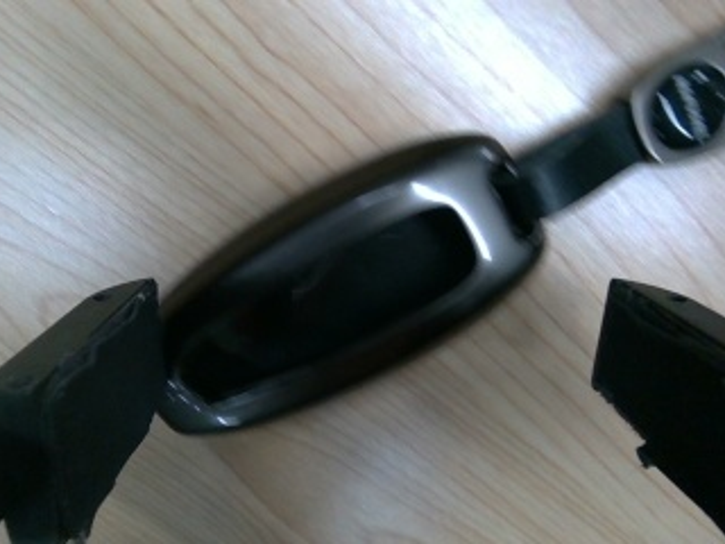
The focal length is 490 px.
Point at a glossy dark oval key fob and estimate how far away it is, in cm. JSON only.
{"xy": [386, 255], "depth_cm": 9.6}
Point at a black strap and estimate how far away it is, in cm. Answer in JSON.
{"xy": [567, 166], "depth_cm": 9.5}
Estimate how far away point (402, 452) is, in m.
0.123
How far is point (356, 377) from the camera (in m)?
0.106
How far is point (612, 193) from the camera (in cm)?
10.6
